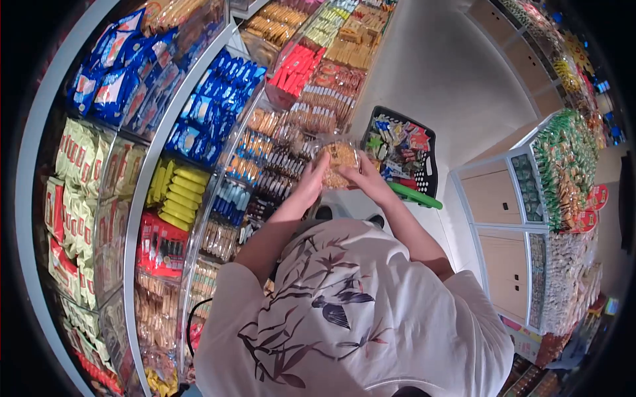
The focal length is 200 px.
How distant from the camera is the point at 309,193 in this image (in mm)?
444

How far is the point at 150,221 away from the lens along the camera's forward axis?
352 millimetres

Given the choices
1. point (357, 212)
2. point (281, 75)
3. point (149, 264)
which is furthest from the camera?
point (357, 212)

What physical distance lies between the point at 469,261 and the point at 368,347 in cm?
192.0

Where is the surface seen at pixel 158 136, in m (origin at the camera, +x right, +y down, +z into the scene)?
(-0.309, -0.122, 0.265)

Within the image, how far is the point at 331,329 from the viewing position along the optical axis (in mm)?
170

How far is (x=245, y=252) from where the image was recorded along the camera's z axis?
16.50 inches

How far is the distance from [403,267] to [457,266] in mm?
1760

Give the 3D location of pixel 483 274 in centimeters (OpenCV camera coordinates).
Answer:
(159.8, 73.5, 150.4)

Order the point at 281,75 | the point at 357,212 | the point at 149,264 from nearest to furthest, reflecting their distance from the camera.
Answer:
the point at 149,264 < the point at 281,75 < the point at 357,212

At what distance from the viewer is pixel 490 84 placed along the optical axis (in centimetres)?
131.9

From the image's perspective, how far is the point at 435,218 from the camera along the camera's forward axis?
154.3 centimetres

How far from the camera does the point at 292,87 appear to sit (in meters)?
0.674

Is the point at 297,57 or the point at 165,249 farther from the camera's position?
the point at 297,57

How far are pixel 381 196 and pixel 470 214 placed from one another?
157.9cm

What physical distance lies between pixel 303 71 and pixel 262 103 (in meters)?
0.209

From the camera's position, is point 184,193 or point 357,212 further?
point 357,212

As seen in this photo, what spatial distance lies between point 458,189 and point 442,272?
1.405 metres

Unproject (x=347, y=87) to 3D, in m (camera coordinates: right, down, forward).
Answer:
(0.110, -0.565, 0.887)

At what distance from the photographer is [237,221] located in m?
0.689

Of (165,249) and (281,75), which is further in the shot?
(281,75)

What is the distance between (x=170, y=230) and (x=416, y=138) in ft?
3.647

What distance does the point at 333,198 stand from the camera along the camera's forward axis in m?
1.462
